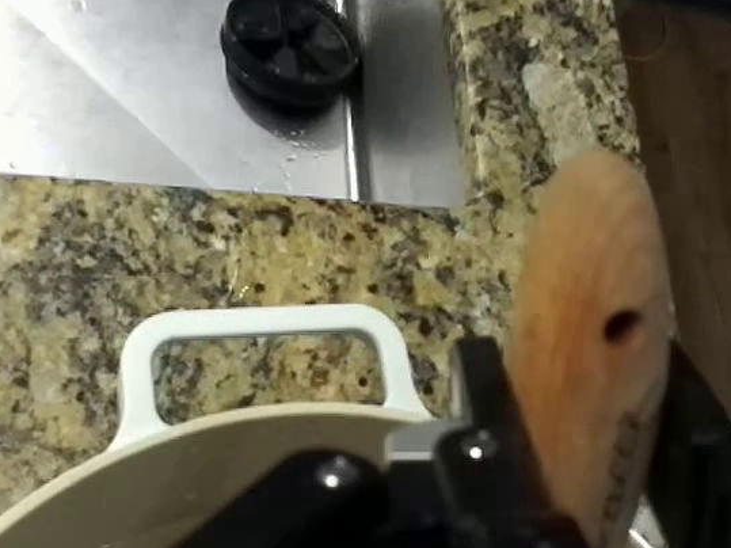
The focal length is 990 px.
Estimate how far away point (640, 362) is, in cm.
14.0
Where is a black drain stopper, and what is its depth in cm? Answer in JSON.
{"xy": [288, 40], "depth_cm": 60.4}
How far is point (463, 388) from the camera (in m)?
0.152
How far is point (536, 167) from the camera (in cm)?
45.7
